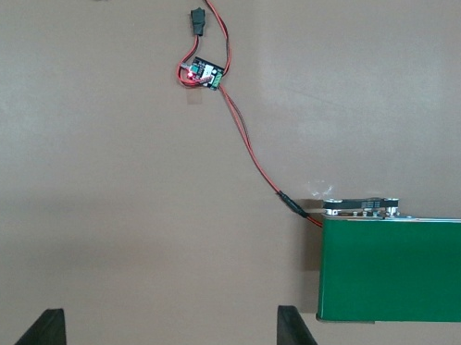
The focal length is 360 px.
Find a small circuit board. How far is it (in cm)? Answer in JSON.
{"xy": [205, 71], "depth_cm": 53.9}
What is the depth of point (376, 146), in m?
0.561
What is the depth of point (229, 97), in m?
0.554
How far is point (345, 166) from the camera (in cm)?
56.5
